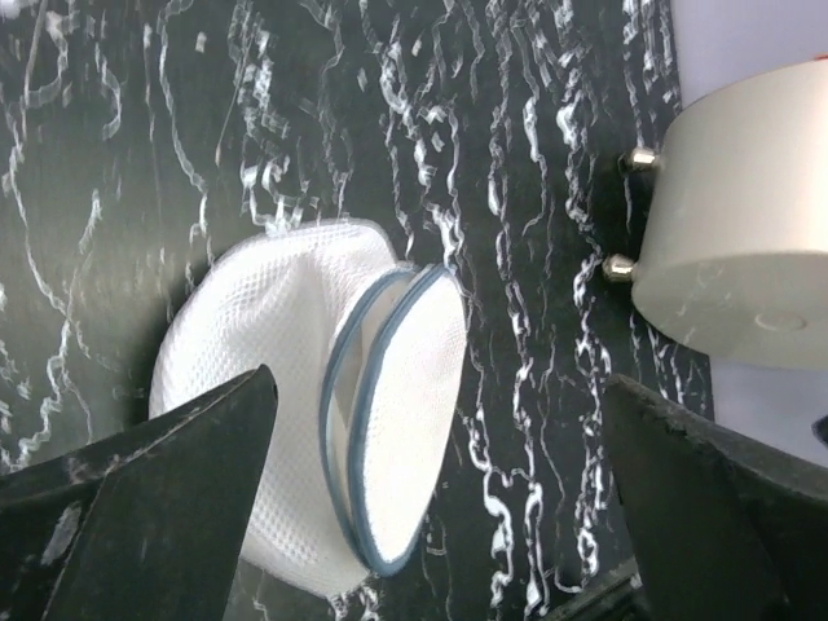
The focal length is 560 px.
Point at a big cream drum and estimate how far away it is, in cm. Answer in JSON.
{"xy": [805, 265], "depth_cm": 37.8}
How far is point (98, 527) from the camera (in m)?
0.075
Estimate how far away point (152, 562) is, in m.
0.089
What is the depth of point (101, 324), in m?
0.259
